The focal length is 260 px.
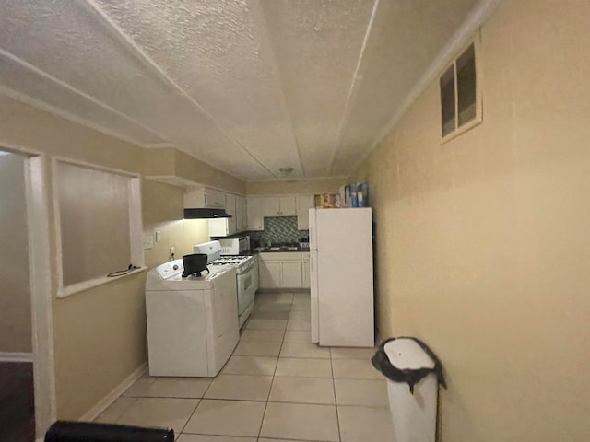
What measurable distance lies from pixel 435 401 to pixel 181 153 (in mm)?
3031

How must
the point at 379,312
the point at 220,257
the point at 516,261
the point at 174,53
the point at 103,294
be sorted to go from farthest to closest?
1. the point at 220,257
2. the point at 379,312
3. the point at 103,294
4. the point at 174,53
5. the point at 516,261

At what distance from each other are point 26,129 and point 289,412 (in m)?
2.65

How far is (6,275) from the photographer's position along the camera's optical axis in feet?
9.11

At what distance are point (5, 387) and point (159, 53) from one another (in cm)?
324

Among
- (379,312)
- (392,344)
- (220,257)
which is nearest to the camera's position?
(392,344)

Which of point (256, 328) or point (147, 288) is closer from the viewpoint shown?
point (147, 288)

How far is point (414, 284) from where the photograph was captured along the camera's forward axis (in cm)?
190

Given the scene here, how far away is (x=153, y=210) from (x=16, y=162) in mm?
1471

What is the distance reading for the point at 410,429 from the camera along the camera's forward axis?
1472 millimetres

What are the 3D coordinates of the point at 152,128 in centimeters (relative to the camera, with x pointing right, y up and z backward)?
(-120, 78, -218)

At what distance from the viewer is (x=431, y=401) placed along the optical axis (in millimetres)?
1474

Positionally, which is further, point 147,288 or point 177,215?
point 177,215

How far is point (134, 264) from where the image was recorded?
259 cm

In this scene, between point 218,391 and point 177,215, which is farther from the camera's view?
point 177,215

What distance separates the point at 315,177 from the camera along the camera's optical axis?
533 cm

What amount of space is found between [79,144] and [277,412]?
2556 millimetres

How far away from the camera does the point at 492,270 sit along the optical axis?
1.01m

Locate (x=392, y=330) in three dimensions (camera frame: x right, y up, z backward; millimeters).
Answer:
(933, -1048, -2490)

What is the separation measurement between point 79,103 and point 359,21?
1.78 metres

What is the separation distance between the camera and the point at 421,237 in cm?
173

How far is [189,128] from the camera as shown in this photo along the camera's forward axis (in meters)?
2.21

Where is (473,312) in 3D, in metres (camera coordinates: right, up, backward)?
(0.79, -0.41, -1.16)
